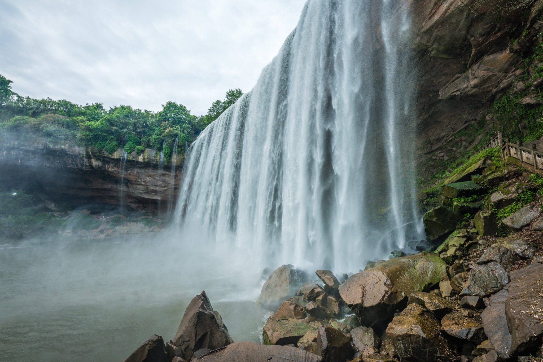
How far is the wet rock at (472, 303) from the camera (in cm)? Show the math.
Endpoints: (460, 301), (484, 305)
Physical size ~ 36.6 cm
Size in pixels = sqrt((484 - 460)**2 + (305 - 301)**2) = 24 px
Focal length ~ 240 px
Distance from the camera = focal length * physical size / size in pixels = 240 * 36.6 / 24 = 366.0 cm
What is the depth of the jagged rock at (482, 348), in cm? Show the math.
Endpoints: (471, 354), (492, 343)
Physical size ~ 28.2 cm
Size in pixels = sqrt((492 - 471)**2 + (354 - 343)**2) = 24 px
Distance from the camera = focal length * physical size / size in pixels = 240 * 28.2 / 24 = 282.0 cm
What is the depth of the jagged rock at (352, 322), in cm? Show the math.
Endpoints: (343, 323), (357, 316)
Physical size ~ 30.9 cm
Size in pixels = sqrt((357 - 343)**2 + (323 - 316)**2) = 16 px
Distance from the camera = focal length * physical size / size in pixels = 240 * 30.9 / 16 = 463.5 cm
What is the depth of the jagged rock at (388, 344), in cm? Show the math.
Endpoints: (384, 333), (395, 357)
Physical size ~ 41.1 cm
Size in pixels = sqrt((395 - 384)**2 + (357 - 333)**2) = 26 px
Distance from the camera = focal length * physical size / size in pixels = 240 * 41.1 / 26 = 379.4 cm
